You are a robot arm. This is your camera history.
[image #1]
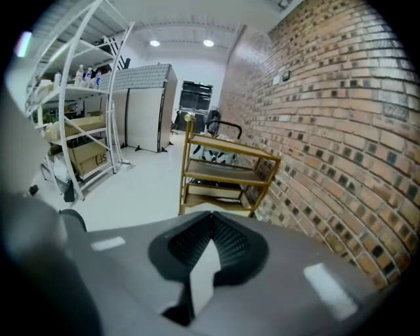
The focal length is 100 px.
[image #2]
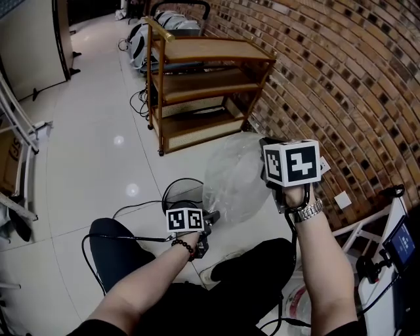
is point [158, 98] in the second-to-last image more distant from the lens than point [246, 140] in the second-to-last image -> yes
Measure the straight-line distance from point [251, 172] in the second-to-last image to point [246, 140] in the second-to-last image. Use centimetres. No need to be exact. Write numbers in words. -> fifty-nine centimetres
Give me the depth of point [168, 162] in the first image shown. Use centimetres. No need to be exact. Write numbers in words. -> one hundred sixty-seven centimetres
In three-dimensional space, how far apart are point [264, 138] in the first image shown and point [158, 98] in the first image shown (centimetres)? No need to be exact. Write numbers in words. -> one hundred eighty-eight centimetres
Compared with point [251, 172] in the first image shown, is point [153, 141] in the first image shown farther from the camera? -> yes
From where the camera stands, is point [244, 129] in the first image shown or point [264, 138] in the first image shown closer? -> point [264, 138] in the first image shown
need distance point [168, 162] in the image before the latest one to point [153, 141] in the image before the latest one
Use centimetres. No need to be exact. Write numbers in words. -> sixty-four centimetres
